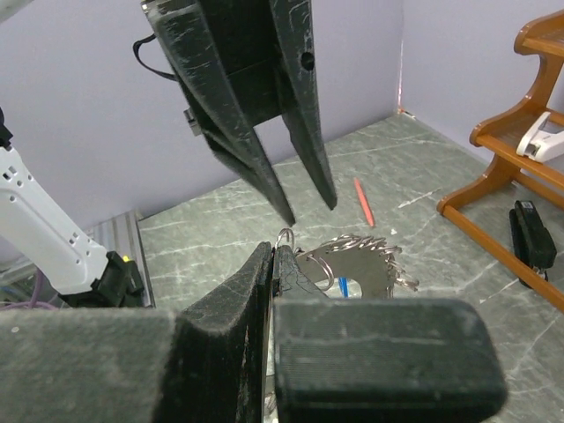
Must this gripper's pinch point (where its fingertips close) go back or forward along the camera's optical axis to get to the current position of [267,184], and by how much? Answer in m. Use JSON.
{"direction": "forward", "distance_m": 0.047}

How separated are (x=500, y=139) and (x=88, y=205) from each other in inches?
31.02

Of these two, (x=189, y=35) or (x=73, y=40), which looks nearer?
(x=189, y=35)

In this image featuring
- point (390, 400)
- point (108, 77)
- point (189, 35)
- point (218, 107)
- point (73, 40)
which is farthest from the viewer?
point (108, 77)

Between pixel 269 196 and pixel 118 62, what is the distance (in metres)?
0.553

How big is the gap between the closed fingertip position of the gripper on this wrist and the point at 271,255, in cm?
2.1

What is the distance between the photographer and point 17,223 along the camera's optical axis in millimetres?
371

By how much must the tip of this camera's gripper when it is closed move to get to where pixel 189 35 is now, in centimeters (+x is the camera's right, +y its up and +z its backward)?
(-4.1, 9.3, -0.2)

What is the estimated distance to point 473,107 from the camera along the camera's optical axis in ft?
2.344

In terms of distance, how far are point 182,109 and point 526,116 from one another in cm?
61.8

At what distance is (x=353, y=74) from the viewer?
826 millimetres

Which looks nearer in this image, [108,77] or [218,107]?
[218,107]

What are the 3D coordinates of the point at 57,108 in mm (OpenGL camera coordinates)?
(-407, 177, -605)

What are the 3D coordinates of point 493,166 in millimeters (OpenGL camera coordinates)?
(366, 75, -613)

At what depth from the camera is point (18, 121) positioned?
59.1cm

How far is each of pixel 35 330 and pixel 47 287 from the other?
792 mm

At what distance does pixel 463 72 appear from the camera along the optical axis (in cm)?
70.3

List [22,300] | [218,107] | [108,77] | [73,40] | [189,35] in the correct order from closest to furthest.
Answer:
[189,35]
[218,107]
[73,40]
[108,77]
[22,300]

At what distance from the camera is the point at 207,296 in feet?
0.293

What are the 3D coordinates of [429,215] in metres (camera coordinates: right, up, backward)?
(0.264, -0.012, -0.646)

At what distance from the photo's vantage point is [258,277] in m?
0.102

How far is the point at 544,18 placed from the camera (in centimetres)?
45.7

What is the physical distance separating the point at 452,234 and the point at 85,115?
696 millimetres

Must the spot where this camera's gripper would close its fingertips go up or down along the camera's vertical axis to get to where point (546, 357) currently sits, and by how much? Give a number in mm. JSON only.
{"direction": "down", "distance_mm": 176}

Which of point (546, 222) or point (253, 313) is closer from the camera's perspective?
point (253, 313)

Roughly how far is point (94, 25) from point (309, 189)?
48.3 cm

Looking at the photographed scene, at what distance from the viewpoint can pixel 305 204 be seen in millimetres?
719
